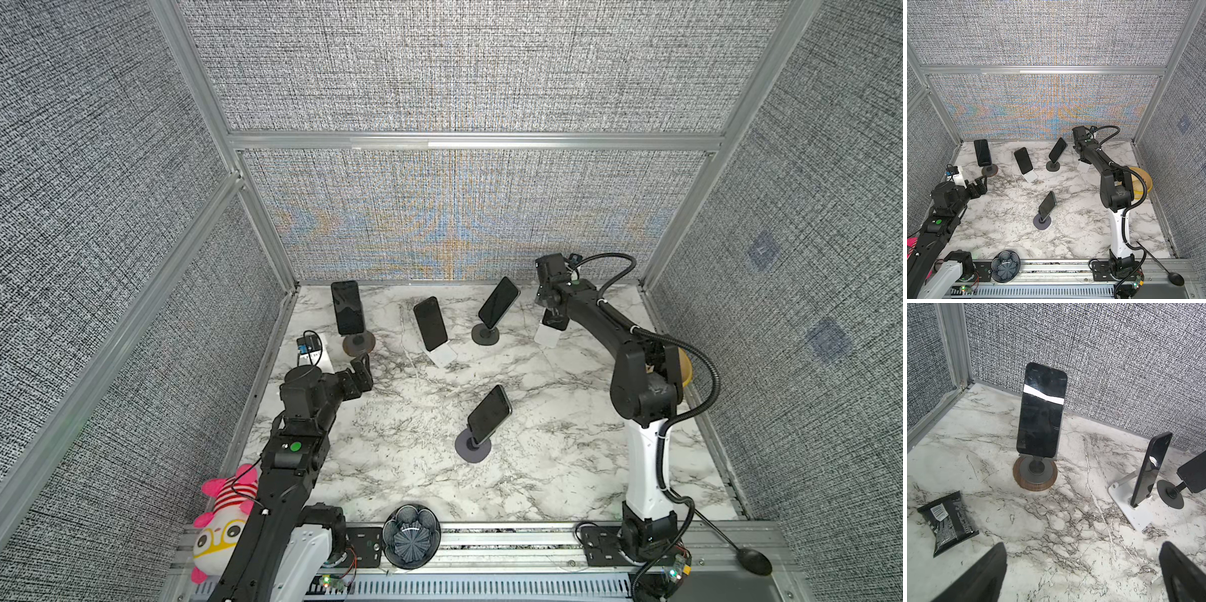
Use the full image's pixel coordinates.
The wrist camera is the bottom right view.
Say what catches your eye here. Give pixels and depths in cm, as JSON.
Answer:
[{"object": "black snack packet", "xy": [947, 523], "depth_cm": 26.7}, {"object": "round wooden-based stand", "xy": [1035, 474], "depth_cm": 36.3}, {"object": "phone", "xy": [1040, 411], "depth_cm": 30.4}]

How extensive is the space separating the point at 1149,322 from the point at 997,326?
392 mm

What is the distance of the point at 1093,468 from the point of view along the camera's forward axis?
41.9cm

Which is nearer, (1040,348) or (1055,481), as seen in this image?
(1055,481)

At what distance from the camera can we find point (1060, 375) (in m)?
0.295

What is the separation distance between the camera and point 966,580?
71mm

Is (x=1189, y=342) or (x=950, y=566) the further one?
(x=1189, y=342)

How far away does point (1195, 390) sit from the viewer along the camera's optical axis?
473mm

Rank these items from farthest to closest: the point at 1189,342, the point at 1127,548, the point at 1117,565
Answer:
the point at 1189,342, the point at 1127,548, the point at 1117,565

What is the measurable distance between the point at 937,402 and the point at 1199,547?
0.754 meters

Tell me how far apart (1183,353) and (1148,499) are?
1.284 feet

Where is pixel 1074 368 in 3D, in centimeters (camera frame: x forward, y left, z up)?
(50.5, -6.0, 23.6)

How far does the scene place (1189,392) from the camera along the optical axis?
1.574 ft

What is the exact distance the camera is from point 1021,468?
1.200ft

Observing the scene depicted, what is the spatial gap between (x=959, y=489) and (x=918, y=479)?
6.6 cm

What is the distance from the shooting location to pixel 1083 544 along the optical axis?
30.1 centimetres

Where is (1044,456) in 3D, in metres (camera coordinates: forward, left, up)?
(0.319, 0.019, -0.007)

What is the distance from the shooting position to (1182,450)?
0.617 m
